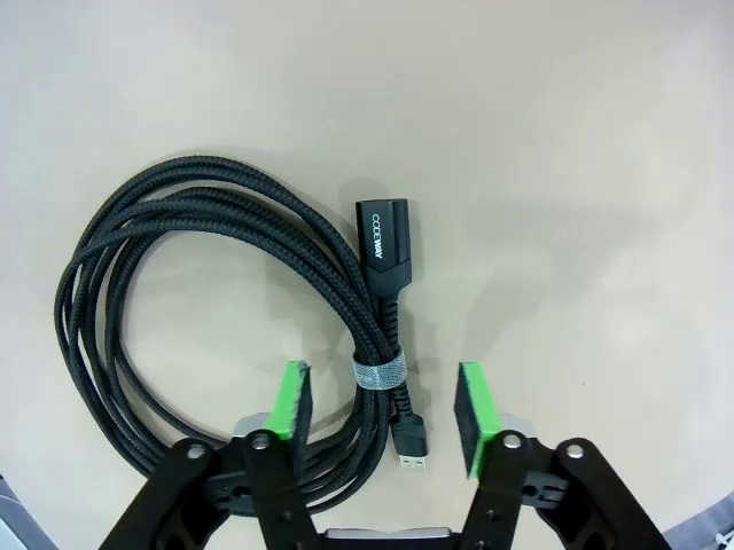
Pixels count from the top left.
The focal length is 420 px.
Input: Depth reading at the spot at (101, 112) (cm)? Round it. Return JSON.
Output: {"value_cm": 13}
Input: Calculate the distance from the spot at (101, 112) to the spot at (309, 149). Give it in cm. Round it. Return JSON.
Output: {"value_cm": 9}
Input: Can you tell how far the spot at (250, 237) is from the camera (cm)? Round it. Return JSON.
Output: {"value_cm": 13}
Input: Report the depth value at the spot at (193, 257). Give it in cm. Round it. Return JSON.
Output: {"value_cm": 15}
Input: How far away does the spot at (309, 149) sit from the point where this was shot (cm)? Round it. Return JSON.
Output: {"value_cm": 14}
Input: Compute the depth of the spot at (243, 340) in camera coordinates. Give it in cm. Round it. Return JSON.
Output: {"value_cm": 16}
